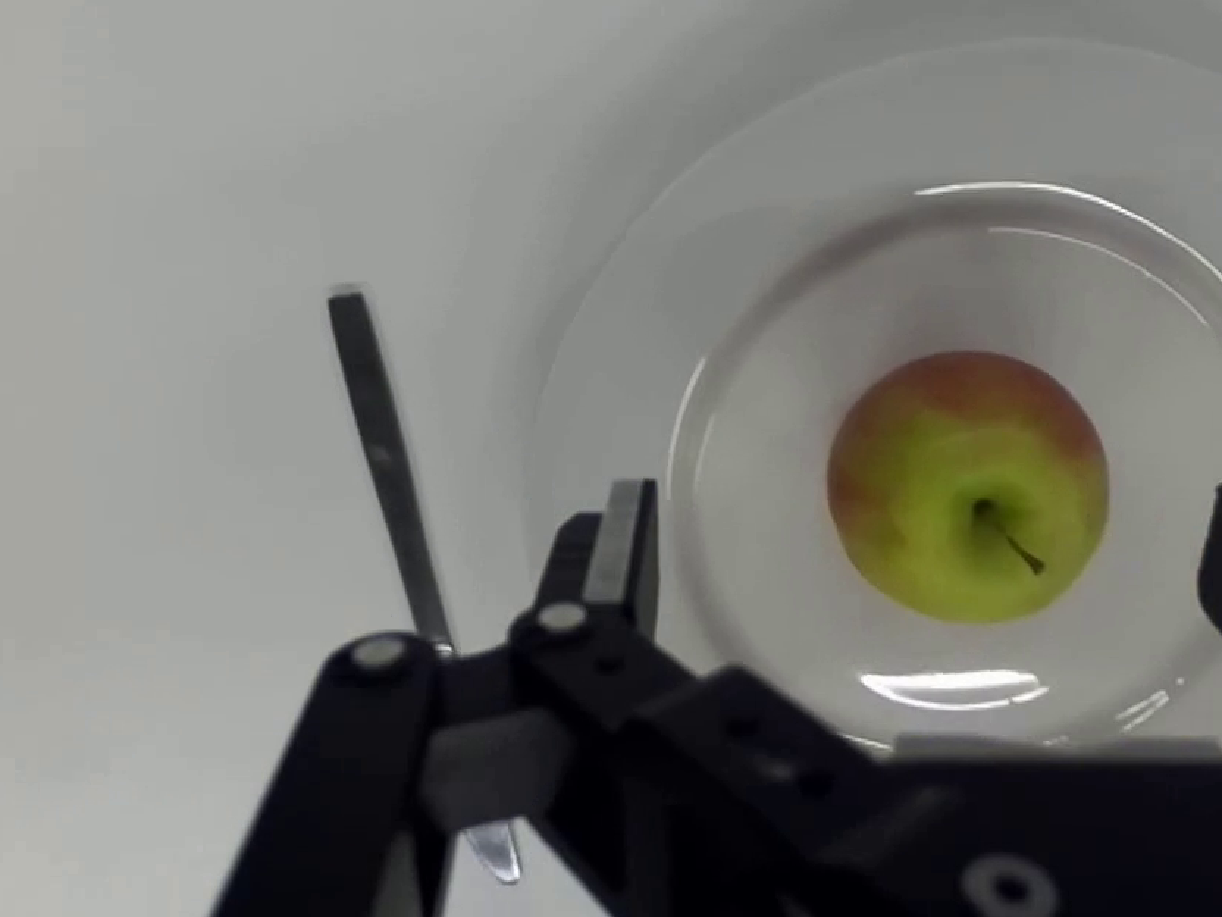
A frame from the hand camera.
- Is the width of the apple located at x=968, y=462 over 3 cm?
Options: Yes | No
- Yes
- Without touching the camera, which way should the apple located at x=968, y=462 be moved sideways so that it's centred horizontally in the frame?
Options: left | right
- left
